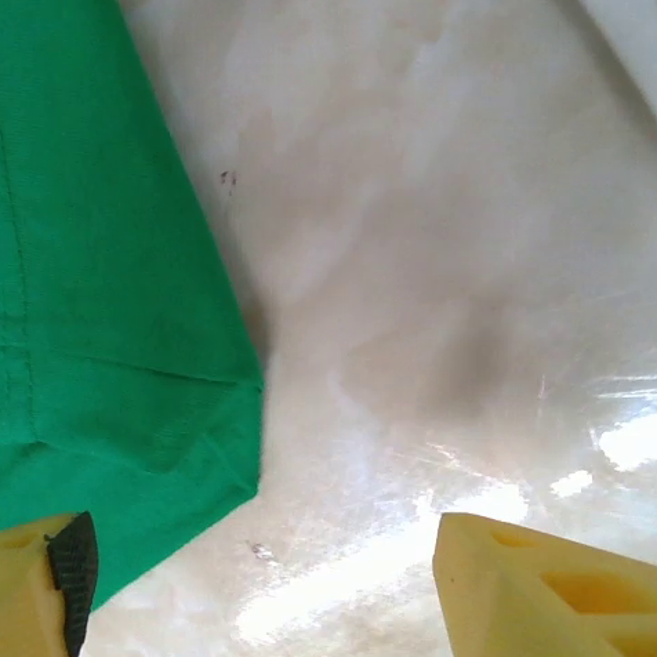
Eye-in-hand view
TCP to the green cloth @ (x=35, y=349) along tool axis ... 5.1 centimetres
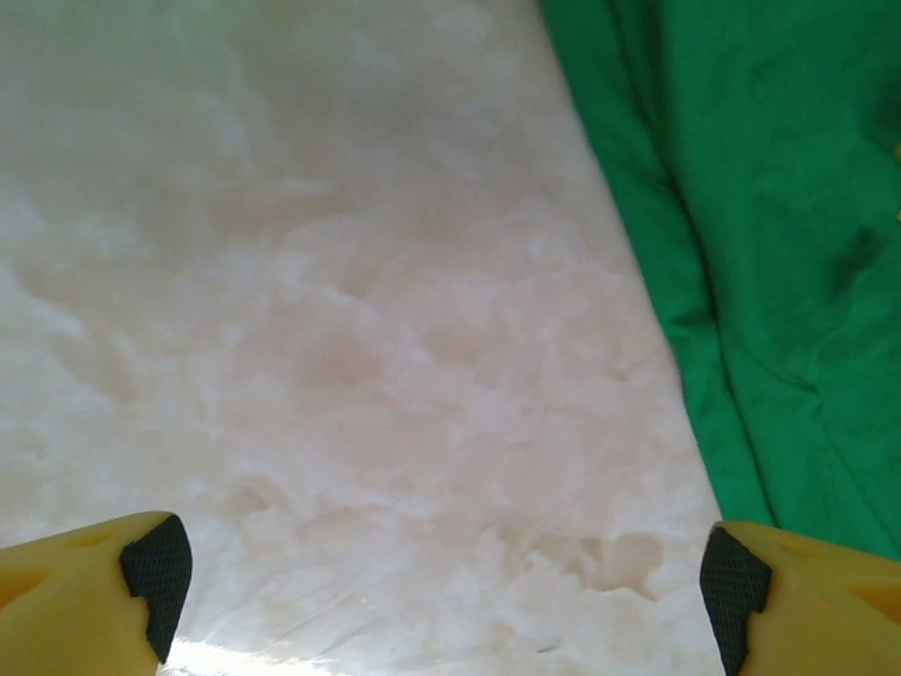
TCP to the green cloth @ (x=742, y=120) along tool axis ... 17.8 centimetres
